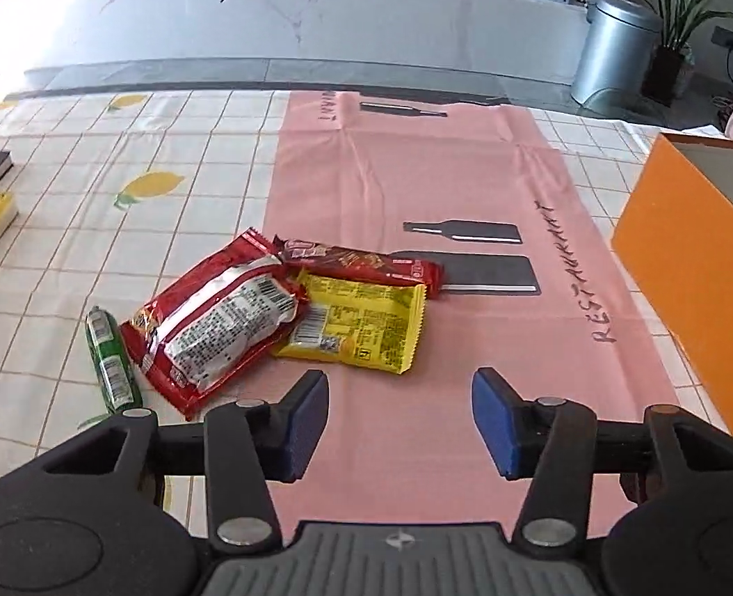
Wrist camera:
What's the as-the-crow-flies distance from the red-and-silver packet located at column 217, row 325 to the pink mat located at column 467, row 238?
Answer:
8 inches.
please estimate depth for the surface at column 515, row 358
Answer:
13 inches.
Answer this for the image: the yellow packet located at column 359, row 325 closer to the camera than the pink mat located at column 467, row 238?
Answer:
Yes.
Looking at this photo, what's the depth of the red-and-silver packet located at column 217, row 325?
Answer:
12 inches.
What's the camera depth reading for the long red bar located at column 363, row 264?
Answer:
14 inches.
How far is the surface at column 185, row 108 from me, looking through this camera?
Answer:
21 inches.
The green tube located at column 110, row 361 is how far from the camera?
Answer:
11 inches.
